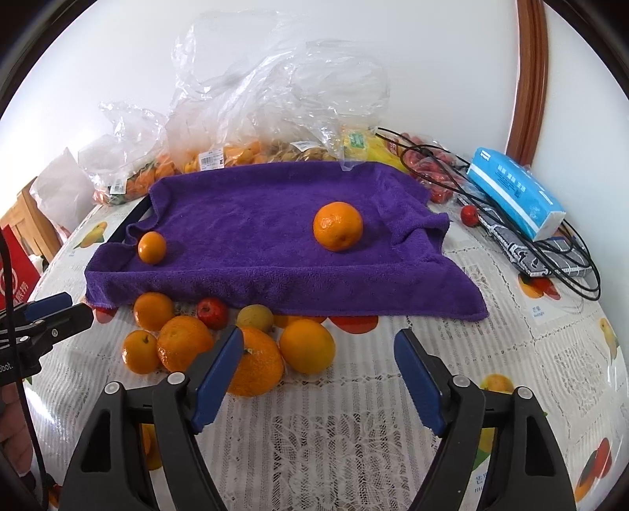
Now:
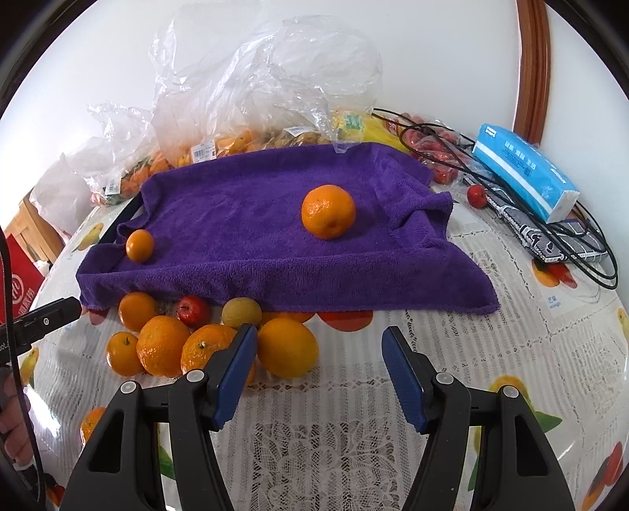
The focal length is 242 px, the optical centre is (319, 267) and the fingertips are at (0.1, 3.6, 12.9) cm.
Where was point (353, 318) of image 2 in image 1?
[361, 322]
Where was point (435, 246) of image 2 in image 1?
[434, 261]
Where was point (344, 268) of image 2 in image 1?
[357, 277]
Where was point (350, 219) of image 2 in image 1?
[358, 233]
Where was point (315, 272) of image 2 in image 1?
[331, 280]
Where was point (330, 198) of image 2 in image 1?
[342, 214]
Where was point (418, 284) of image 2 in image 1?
[419, 293]
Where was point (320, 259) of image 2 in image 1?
[337, 268]
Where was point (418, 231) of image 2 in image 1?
[419, 246]
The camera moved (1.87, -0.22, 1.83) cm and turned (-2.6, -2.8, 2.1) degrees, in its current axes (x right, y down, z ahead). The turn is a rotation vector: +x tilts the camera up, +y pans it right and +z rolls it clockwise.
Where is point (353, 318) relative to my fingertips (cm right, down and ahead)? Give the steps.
In image 1: (361, 322)
Lens distortion: small
Without the rotation = (361, 322) rotated by (2.6, 2.8, -2.1) degrees = (375, 309)
Shift in x = 375 - 353 = 22 px
Pixels from centre = 375 - 319 = 56 px
Depth = (focal length · move right - pixels from centre · move ahead) / shift = (242 · 1.87 - 56 · 1.83) / 22 = (452.54 - 102.48) / 22 = 350.06 / 22 = 15.9 cm
Right of the camera = (x - centre x) · depth / focal length = (353 - 319) · 15.9 / 242 = 2.2 cm
Down from the camera = (y - centre y) · depth / focal length = (318 - 267) · 15.9 / 242 = 3.4 cm
From the fingertips = (right, down, depth) - fingertips = (2.2, 3.4, 15.9) - (0.1, 3.6, 12.9) = (2.1, -0.2, 3.0) cm
Between the fingers? no
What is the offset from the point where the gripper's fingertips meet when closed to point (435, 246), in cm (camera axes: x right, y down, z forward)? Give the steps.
In image 1: (434, 261)
Lens distortion: too large to triangulate
Depth ≈ 13.9 cm
Right of the camera ≈ 7.3 cm
Down from the camera ≈ -1.3 cm
From the fingertips = (right, down, depth) - fingertips = (7.3, -1.3, 13.9) - (0.1, 3.6, 12.9) = (7.2, -4.9, 1.0) cm
Between the fingers? no
